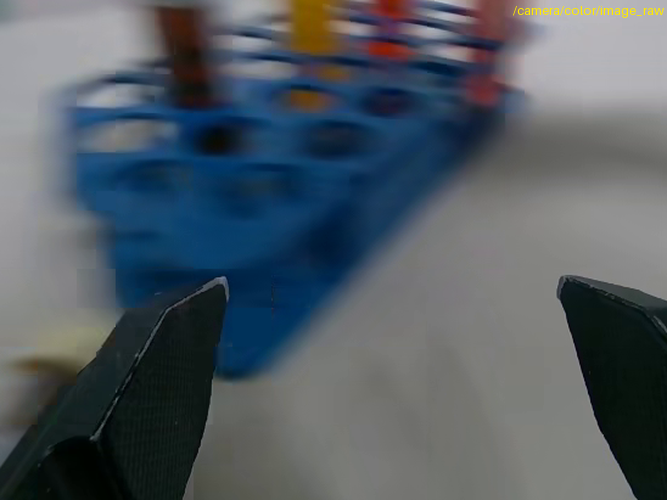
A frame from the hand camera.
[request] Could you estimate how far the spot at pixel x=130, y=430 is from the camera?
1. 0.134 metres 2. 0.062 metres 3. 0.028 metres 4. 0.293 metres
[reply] 2
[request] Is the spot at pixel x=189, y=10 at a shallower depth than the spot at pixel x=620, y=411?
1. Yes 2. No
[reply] 2
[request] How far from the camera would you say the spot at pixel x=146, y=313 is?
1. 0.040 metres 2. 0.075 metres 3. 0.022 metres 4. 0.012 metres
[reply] 2
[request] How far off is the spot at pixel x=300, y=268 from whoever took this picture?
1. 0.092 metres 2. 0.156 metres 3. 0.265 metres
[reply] 2
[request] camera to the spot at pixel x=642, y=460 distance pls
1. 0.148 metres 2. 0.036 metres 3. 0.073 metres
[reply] 3
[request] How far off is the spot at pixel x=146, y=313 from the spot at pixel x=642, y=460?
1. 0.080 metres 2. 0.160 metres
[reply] 1
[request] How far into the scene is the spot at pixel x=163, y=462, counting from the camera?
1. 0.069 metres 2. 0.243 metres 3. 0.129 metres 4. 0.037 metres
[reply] 1
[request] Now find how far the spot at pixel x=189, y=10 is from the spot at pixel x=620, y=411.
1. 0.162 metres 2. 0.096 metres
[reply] 1
